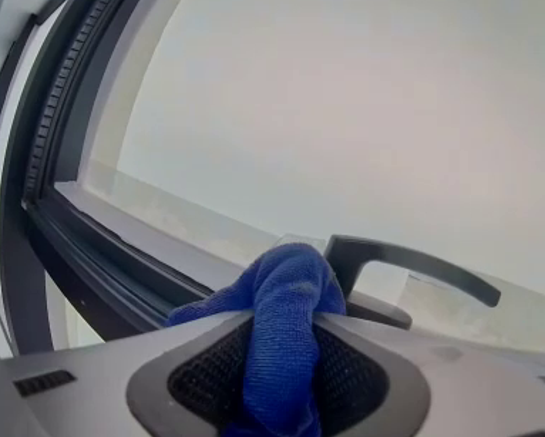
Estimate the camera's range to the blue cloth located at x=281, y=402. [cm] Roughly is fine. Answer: 7 cm
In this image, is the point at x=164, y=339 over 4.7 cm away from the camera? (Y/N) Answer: Y
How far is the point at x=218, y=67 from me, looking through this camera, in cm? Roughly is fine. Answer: 20 cm
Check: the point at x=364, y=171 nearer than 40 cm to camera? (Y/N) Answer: Y
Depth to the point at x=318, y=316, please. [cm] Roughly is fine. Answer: 9 cm
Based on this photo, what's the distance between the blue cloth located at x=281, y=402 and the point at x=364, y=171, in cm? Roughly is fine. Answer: 16 cm
